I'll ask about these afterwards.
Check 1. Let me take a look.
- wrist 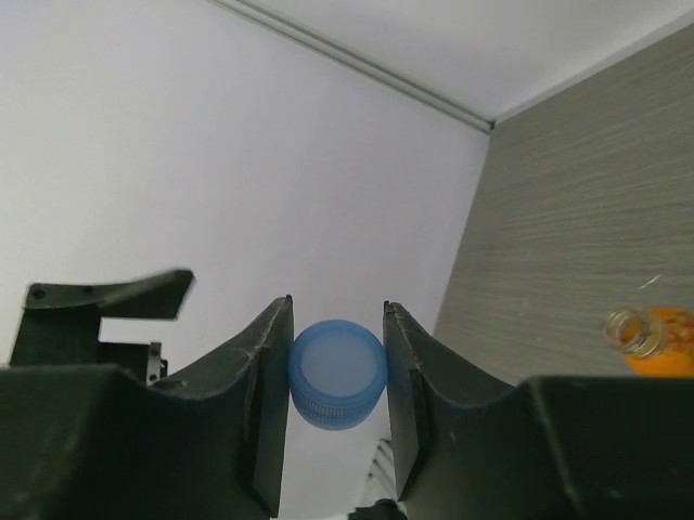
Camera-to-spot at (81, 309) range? Around 28.0 centimeters.
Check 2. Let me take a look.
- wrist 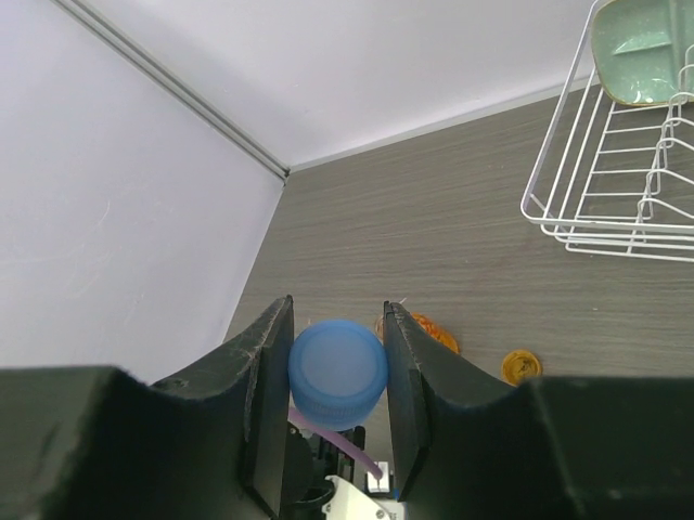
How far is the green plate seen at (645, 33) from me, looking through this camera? The green plate seen at (645, 33) sits about 44.3 centimeters away.
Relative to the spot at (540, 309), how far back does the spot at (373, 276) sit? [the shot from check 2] Approximately 20.0 centimeters.
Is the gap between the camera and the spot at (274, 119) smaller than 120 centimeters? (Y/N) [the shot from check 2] Y
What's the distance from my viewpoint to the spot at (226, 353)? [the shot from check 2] I'd say 9.4 centimeters.
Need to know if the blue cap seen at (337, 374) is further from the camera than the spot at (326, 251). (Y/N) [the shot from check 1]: N
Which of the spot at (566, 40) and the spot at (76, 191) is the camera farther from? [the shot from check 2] Looks like the spot at (76, 191).
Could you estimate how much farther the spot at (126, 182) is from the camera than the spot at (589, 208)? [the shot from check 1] I'd say 20.0 centimeters.
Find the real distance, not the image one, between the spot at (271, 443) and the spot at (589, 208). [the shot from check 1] Roughly 58.3 centimeters in a straight line.
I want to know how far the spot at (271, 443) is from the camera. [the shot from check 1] 10.0 centimeters or so.
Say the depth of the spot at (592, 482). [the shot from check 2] Roughly 3.2 centimeters from the viewpoint.
